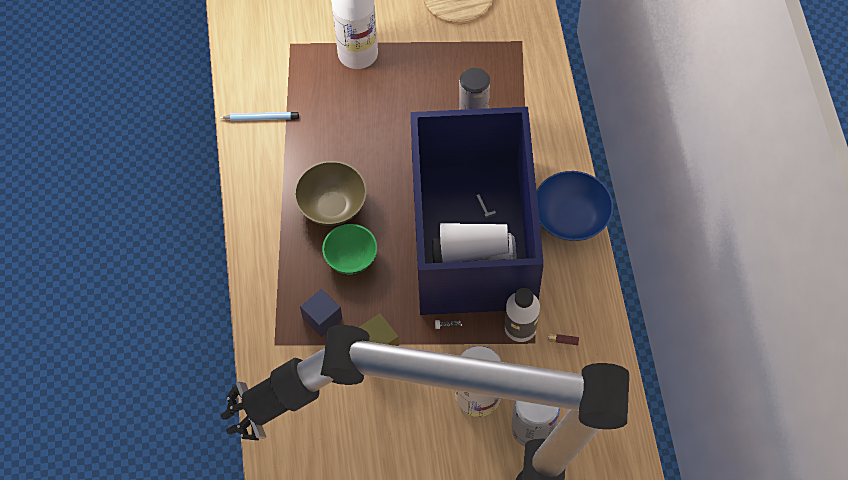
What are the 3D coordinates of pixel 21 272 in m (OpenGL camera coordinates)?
(-0.959, -0.077, -3.297)

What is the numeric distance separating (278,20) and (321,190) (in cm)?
39.1

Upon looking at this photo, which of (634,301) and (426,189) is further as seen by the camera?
(634,301)

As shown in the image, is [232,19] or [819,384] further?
[232,19]

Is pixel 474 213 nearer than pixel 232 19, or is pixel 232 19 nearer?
pixel 474 213

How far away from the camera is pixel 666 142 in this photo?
2.777 metres

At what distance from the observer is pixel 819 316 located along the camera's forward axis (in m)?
1.987

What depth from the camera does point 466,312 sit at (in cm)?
235.3

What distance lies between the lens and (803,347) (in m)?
2.078

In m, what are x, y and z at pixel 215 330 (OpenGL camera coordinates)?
(-0.485, -0.211, -3.220)

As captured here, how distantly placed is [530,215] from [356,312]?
1.126 feet

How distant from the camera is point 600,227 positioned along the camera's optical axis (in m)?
2.402

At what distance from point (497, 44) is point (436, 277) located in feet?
1.933

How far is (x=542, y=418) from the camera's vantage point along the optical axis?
7.031ft

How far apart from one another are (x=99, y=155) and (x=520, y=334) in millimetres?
1546

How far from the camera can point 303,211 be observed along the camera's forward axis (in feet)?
7.920

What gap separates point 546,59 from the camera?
8.522ft
